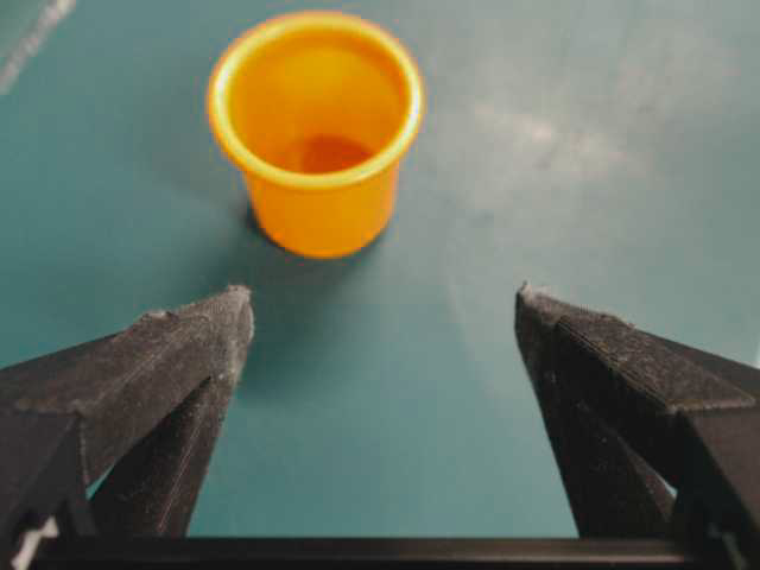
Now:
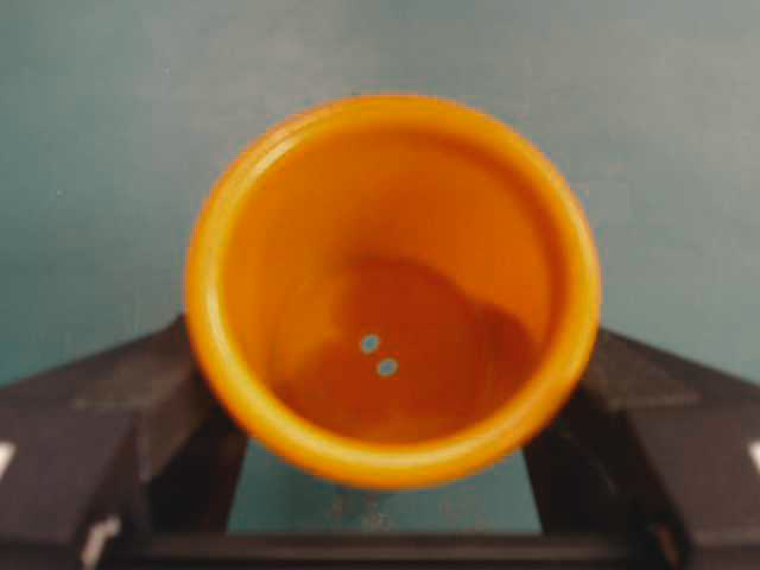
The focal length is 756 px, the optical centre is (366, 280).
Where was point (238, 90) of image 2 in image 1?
out of view
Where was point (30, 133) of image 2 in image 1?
out of view
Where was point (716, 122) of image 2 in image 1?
out of view
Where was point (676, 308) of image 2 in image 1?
out of view
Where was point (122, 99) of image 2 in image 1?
out of view
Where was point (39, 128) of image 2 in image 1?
out of view
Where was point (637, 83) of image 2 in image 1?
out of view
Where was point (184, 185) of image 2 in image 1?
out of view
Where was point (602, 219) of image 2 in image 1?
out of view
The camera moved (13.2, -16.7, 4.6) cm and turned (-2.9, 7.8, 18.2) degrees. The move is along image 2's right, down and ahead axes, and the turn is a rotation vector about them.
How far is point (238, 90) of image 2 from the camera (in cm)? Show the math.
Match in image 1: out of view, so can't triangulate
Depth ≈ 29.3 cm
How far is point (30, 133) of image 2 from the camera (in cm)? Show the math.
Match in image 1: out of view, so can't triangulate
Depth ≈ 28.6 cm
